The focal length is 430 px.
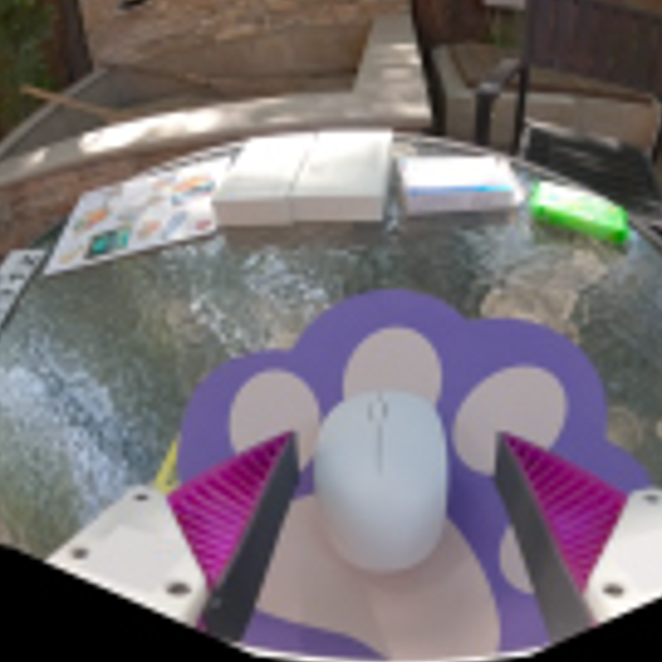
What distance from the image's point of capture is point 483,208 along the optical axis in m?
0.34

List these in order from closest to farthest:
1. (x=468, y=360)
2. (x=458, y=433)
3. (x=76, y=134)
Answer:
(x=458, y=433)
(x=468, y=360)
(x=76, y=134)

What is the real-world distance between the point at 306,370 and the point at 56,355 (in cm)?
22.3

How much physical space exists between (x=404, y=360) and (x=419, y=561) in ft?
0.41

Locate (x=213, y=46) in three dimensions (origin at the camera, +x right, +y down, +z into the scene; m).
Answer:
(-0.940, -2.003, 2.529)

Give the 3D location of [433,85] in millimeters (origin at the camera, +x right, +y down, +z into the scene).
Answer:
(541, -1359, 2058)

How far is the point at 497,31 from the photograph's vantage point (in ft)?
7.49

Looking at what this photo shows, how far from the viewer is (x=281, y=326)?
0.29 metres

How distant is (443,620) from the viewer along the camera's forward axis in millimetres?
163

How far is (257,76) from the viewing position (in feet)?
8.85

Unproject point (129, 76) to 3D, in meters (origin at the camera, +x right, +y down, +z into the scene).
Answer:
(-1.700, -1.932, 2.688)

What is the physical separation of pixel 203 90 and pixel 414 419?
3.25m

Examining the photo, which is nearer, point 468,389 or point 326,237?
point 468,389

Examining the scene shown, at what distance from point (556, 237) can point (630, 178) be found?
0.83 meters

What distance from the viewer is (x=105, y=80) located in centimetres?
259.8

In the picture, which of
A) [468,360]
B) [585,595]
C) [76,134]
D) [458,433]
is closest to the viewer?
[585,595]

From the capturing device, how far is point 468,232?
326 mm

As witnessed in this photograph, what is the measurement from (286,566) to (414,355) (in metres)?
0.15

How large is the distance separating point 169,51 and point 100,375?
327.9 cm

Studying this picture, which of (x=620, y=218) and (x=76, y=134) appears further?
(x=76, y=134)

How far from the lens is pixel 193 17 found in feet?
7.70

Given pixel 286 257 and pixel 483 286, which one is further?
pixel 286 257

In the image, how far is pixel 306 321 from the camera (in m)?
0.29
